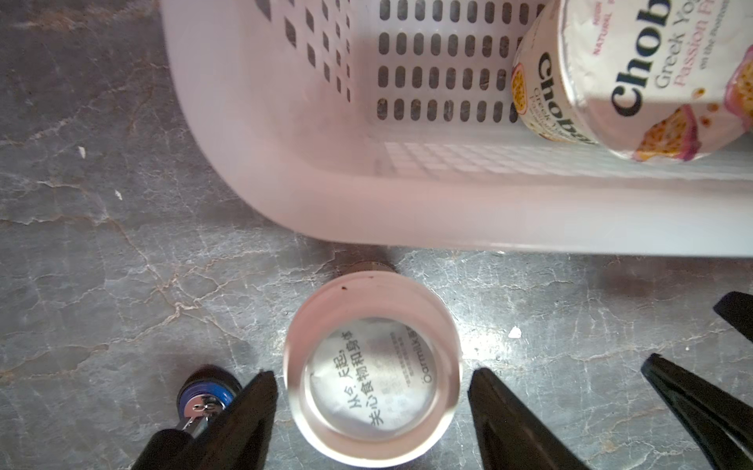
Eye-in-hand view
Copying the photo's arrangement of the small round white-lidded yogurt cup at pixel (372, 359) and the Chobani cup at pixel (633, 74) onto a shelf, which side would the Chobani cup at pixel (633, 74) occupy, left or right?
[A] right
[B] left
[A] right
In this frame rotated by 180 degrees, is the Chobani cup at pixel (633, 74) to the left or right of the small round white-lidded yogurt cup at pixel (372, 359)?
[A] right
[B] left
[B] left
